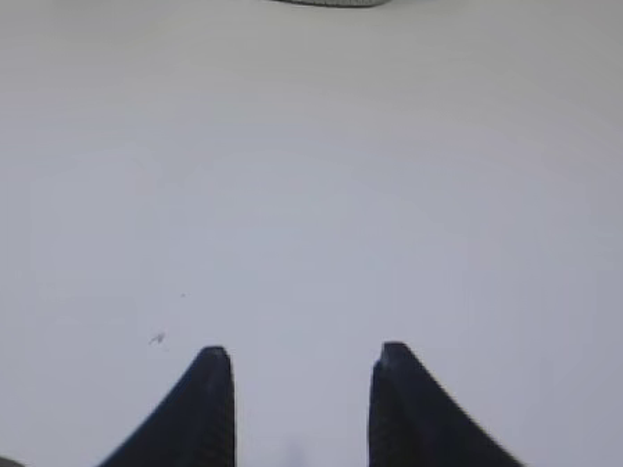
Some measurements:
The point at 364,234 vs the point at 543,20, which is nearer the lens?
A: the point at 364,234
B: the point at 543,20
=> A
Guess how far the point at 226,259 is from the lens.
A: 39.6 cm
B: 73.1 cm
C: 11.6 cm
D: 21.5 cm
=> A
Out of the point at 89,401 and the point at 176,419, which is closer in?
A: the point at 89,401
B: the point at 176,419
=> B
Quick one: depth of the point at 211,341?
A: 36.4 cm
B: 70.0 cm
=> A
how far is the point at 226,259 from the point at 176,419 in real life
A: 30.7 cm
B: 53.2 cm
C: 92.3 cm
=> A
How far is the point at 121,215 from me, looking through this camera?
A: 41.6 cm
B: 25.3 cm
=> A
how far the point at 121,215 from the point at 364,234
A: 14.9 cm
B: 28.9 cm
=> A
